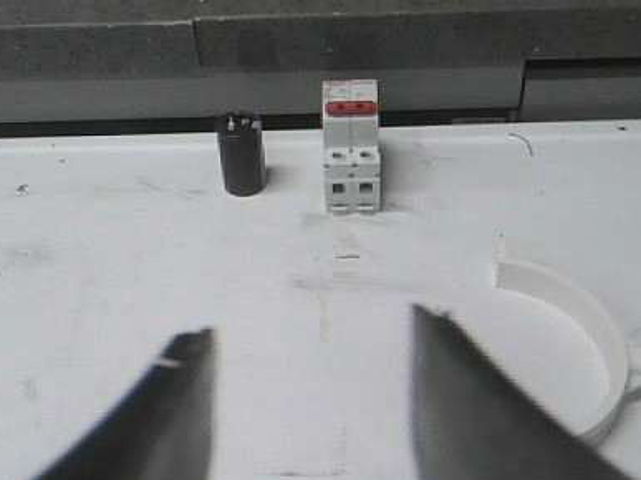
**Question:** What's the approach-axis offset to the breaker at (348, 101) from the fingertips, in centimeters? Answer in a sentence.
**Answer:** Moving straight along its axis, the tool tip reaches the level of the breaker at (348, 101) after 38.4 cm.

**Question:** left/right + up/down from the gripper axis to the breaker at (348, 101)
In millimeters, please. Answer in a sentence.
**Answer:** Move the gripper 23 mm to the right and 68 mm down.

